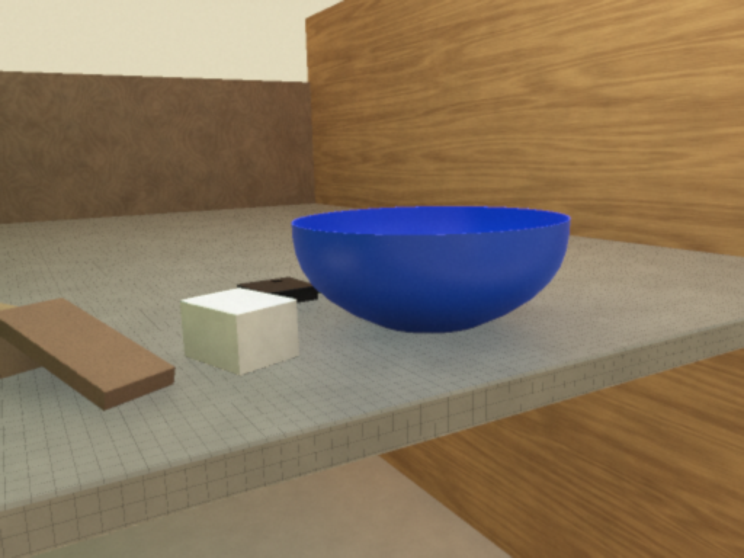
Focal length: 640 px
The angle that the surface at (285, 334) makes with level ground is 90°.
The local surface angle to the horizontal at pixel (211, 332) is 90°.
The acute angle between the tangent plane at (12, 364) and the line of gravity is 0°.
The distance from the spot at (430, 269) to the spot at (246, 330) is 143mm.
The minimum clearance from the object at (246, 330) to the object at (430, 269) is 38mm.
